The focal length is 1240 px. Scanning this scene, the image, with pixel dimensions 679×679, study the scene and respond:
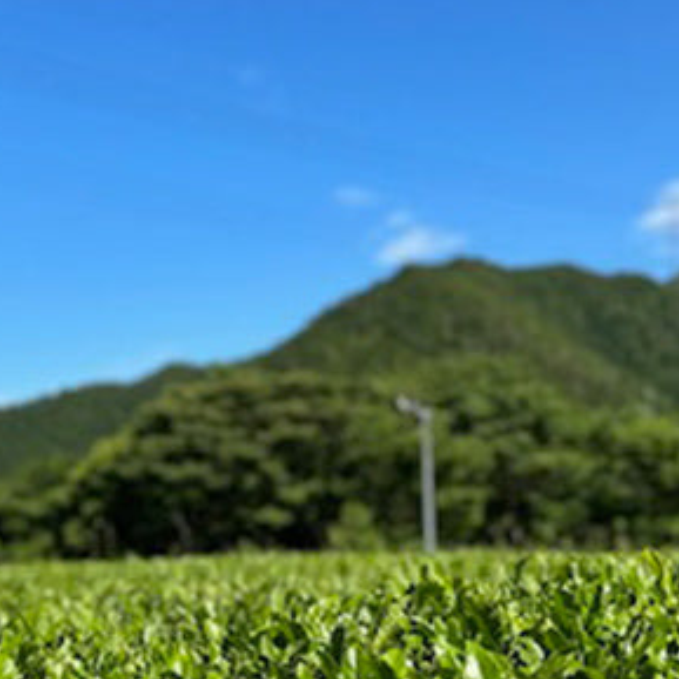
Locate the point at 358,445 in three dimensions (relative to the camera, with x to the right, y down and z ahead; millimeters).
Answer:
(736, 4259, 49356)

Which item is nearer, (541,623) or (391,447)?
(541,623)

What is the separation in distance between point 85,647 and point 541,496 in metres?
44.4

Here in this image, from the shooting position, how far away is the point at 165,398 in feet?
174

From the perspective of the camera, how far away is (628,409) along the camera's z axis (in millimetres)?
50642

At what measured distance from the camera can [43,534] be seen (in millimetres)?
54906

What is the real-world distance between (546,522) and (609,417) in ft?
17.6

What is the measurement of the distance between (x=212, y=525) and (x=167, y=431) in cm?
444

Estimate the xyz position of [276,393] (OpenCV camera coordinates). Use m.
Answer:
(-2.66, 2.29, 51.51)

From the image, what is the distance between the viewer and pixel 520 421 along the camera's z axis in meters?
49.8

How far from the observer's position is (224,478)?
163ft

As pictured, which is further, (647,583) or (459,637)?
(647,583)

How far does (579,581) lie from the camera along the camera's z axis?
3.94 meters

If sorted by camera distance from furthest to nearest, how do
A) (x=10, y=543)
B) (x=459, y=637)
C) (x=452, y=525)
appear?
(x=10, y=543), (x=452, y=525), (x=459, y=637)

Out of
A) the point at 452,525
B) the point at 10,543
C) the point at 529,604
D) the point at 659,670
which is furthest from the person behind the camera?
the point at 10,543

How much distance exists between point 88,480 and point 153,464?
492cm

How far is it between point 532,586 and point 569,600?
2.40 ft

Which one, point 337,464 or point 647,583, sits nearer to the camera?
point 647,583

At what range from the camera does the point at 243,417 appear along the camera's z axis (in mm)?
50845

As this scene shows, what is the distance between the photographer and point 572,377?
263 feet

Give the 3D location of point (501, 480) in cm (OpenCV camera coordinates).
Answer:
(630, 554, 4844)

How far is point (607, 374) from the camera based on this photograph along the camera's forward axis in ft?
266

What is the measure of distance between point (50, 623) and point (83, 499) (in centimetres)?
5146
